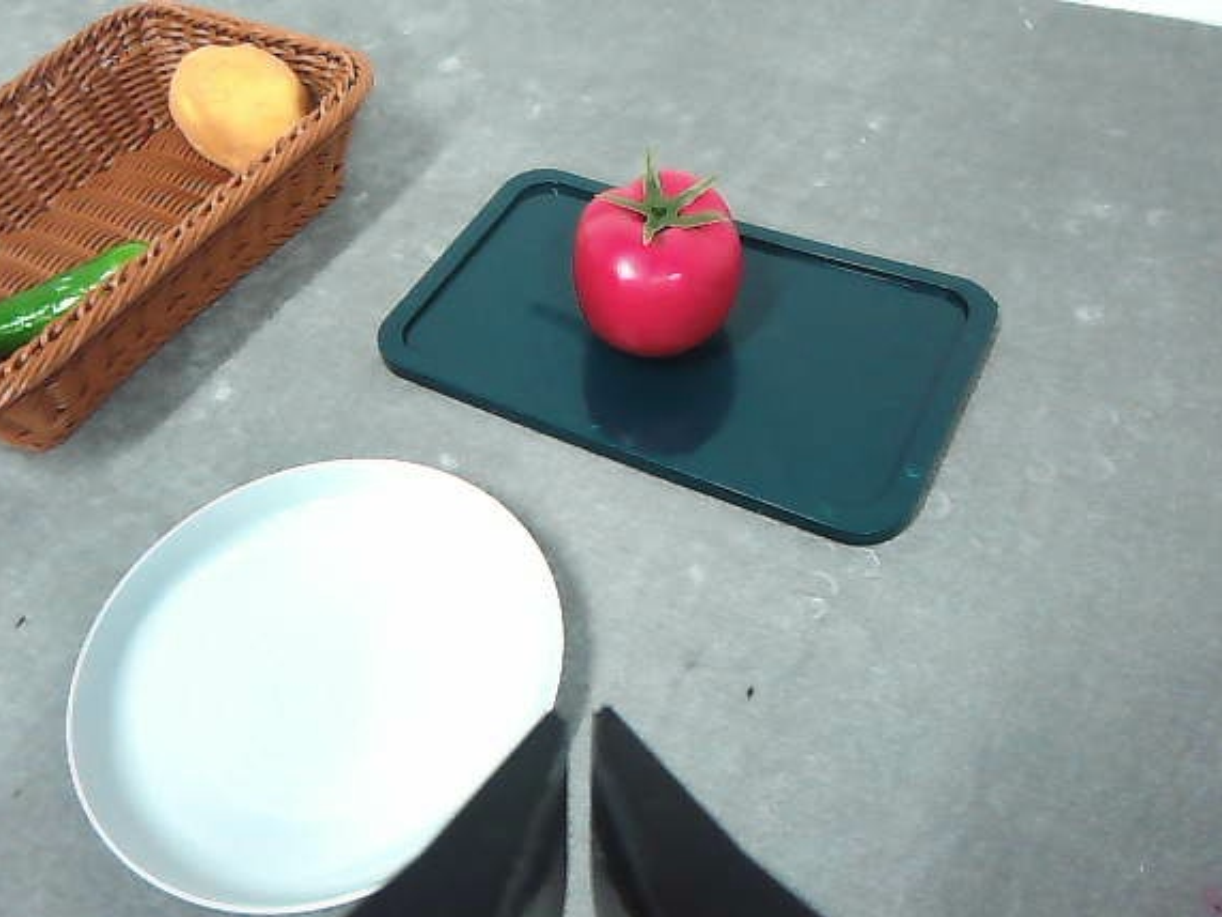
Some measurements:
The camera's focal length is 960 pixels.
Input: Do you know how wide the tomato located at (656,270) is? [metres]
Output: Close to 0.074 metres.
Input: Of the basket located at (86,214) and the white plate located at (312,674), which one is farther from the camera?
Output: Farther: the basket
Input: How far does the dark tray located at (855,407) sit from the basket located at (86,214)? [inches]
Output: Somewhere around 17.2 inches.
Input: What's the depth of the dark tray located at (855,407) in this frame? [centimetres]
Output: That's 43.1 centimetres.
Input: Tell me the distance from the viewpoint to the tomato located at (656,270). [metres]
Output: Depth: 0.405 metres.
